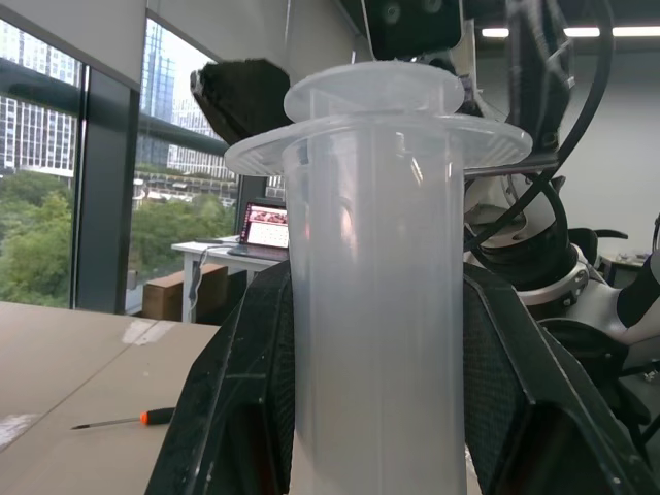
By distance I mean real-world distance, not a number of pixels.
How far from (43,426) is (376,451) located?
39.3 cm

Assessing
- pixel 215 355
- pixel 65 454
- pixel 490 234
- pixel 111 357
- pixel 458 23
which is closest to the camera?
pixel 215 355

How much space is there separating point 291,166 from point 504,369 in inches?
2.09

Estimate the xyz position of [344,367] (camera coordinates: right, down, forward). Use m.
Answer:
(0.003, 0.023, 0.078)

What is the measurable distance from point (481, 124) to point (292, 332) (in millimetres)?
54

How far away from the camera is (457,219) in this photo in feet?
0.262

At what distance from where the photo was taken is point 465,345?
0.080 m

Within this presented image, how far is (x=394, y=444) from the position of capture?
0.077 metres

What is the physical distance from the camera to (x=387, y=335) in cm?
7.6

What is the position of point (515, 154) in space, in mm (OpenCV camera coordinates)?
(42, -21, 91)

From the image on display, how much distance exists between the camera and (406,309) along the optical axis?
76 millimetres

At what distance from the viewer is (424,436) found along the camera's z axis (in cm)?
7.7

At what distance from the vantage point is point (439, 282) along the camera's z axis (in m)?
0.077

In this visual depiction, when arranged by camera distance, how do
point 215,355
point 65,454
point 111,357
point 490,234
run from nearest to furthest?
point 215,355, point 490,234, point 65,454, point 111,357

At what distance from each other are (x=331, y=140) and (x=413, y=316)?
3.6cm

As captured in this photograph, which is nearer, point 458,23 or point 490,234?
point 458,23

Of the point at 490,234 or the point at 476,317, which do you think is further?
the point at 490,234

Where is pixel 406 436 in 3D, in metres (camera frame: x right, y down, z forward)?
(0.015, 0.036, 0.077)

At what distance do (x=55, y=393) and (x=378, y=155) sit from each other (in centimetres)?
46.5

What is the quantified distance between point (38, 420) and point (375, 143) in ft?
1.397

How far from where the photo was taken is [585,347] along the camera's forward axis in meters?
0.288

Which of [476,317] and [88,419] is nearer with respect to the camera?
[476,317]

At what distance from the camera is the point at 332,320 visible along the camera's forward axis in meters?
0.078
